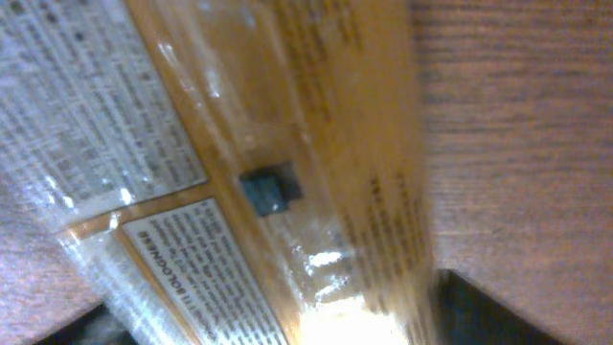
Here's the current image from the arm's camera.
Looking at this photo, what's the depth of point (558, 322)?
Options: 0.127 m | 0.210 m
-> 0.127 m
Between point (82, 280) and point (582, 313), which is nearer the lens?
Options: point (82, 280) | point (582, 313)
-> point (82, 280)
Give the 3D distance separating point (50, 248) and point (582, 313).
Options: 0.308 m | 0.195 m
-> 0.195 m
Point (137, 274) closer than 0.1 m to the lens?
Options: Yes | No
-> Yes
Is point (442, 105) less than 0.05 m out from the lens?
Options: No | Yes
-> No
Any idea how far point (442, 105) is from point (137, 274)?
Options: 0.035 m | 0.023 m | 0.055 m | 0.085 m
-> 0.085 m
Guess how far point (50, 248) is from the lens.
Options: 0.089 m | 0.196 m | 0.430 m
-> 0.089 m
Estimate how far from the lens point (450, 300) is.
Options: 0.051 m | 0.078 m | 0.119 m | 0.182 m
-> 0.078 m
